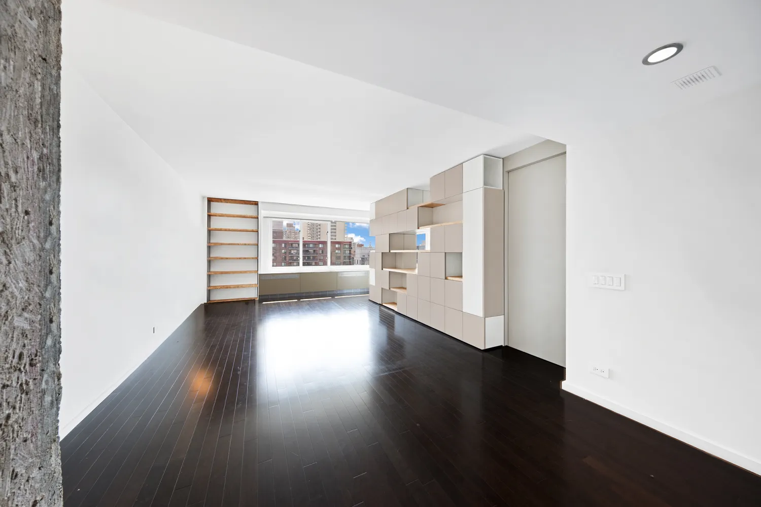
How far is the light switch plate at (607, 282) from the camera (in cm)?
230.7
